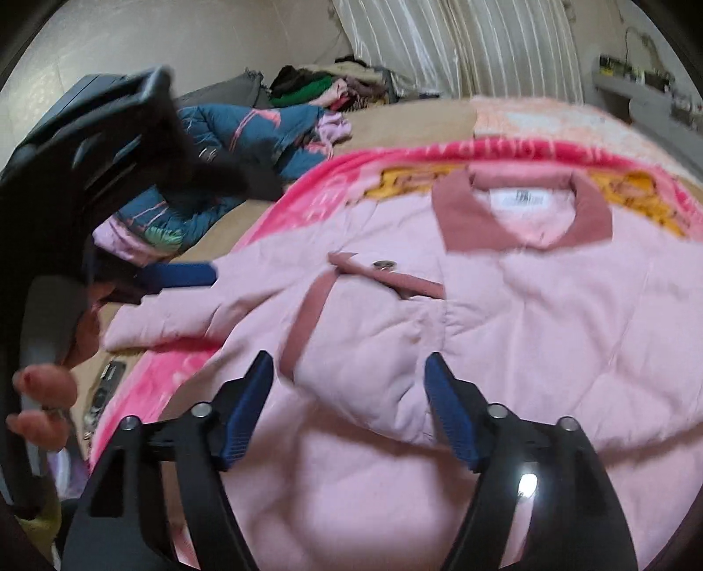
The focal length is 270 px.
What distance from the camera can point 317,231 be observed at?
1.125 ft

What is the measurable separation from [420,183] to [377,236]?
0.202 m

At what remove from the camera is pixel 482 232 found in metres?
0.242

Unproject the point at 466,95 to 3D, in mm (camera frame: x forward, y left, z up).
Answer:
(1745, -1029, 1695)

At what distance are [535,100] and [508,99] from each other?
16.1cm

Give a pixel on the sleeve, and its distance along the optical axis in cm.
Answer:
(351, 352), 12.7 cm

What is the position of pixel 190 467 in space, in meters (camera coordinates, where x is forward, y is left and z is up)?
(0.049, 0.041, -0.046)

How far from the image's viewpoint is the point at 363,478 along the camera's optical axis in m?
0.125

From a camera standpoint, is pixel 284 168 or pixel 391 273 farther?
pixel 284 168

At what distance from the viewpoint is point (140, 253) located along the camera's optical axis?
58.6 cm

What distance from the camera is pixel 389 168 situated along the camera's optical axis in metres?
0.495

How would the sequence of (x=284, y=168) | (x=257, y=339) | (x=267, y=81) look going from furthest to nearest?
(x=267, y=81)
(x=284, y=168)
(x=257, y=339)

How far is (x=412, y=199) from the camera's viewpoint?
32.5 cm

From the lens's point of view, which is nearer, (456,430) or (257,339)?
(456,430)

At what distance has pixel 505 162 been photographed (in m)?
0.396

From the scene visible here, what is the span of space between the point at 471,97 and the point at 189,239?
1506 mm

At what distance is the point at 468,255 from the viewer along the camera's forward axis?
230 mm

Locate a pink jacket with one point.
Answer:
(505,330)

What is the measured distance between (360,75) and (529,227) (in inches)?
84.17
